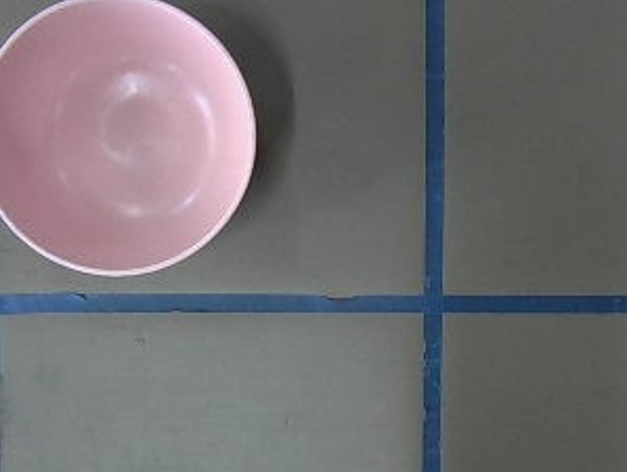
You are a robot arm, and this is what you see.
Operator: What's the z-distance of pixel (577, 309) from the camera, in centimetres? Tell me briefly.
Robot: Pixel (577, 309) sits 51.0cm from the camera.
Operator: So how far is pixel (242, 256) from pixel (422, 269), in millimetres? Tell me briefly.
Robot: Going straight from pixel (242, 256) to pixel (422, 269) covers 97mm.
